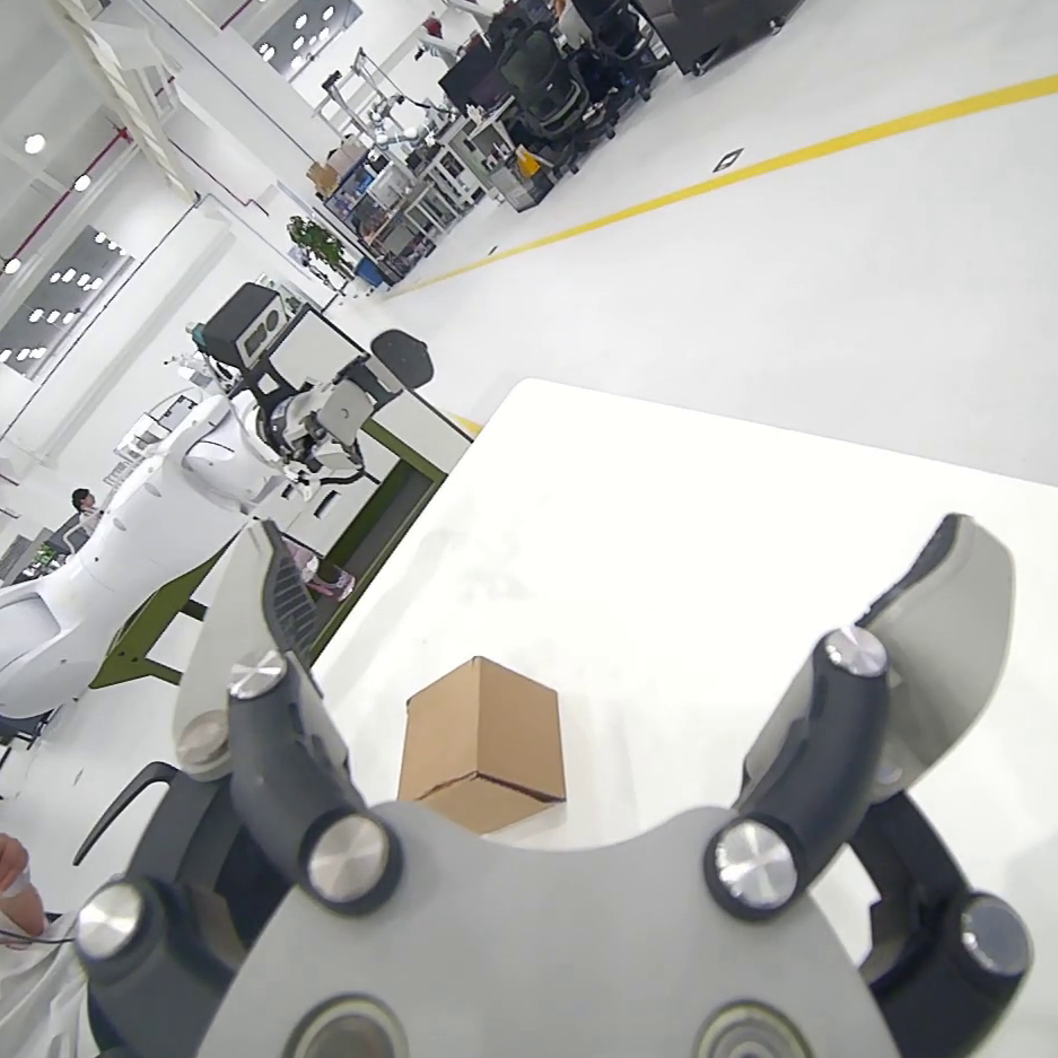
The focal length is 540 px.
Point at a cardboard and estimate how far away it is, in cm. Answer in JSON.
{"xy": [483, 733], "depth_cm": 33.9}
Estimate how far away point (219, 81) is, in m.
3.826
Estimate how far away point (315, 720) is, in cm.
7.5
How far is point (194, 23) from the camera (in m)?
3.632
